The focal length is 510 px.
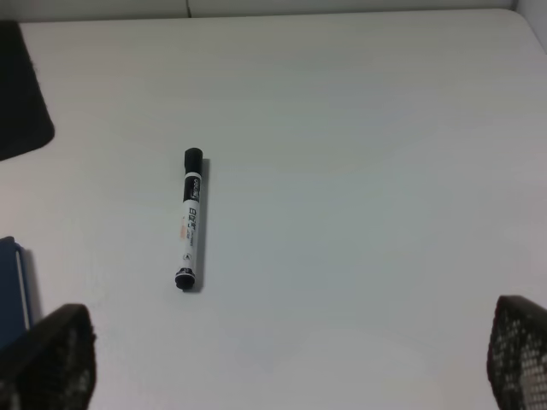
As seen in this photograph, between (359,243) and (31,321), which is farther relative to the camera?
(359,243)

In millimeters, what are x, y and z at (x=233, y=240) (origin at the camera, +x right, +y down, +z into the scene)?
(-32, 27, 435)

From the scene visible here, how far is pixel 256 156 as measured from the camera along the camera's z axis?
0.498m

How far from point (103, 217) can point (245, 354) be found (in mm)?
179

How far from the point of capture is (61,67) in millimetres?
588

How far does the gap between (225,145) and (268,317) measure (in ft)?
0.628

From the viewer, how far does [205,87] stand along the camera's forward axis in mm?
566

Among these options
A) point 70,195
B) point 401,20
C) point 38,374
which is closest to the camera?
point 38,374

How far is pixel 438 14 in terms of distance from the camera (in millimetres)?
653

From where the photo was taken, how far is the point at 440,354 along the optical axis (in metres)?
0.371

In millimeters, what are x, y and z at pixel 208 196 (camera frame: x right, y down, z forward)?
(-57, -10, 465)

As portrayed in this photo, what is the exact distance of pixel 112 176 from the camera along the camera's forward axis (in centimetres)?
48.2

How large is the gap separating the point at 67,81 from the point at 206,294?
12.53 inches

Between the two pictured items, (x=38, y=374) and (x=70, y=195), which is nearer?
(x=38, y=374)

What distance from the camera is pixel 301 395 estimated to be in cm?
35.3

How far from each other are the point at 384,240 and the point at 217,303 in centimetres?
14.9

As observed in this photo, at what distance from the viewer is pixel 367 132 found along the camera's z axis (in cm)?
51.8

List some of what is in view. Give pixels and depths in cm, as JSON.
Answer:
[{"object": "white pen", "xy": [192, 219], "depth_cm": 43.1}, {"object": "notebook", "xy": [13, 283], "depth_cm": 39.5}]
